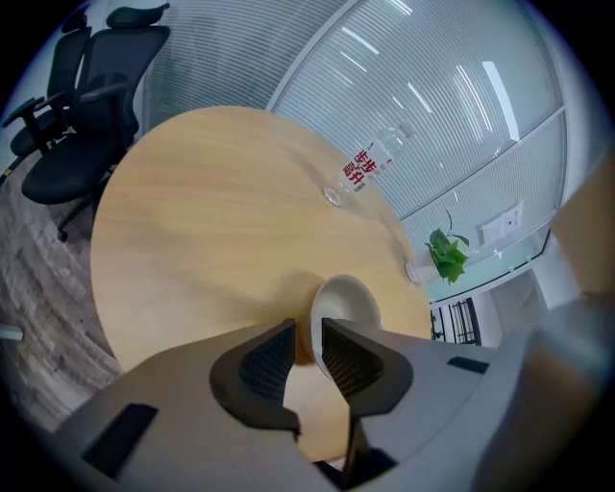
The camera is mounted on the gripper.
the bowl distance to camera ... 16 cm
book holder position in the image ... Not found
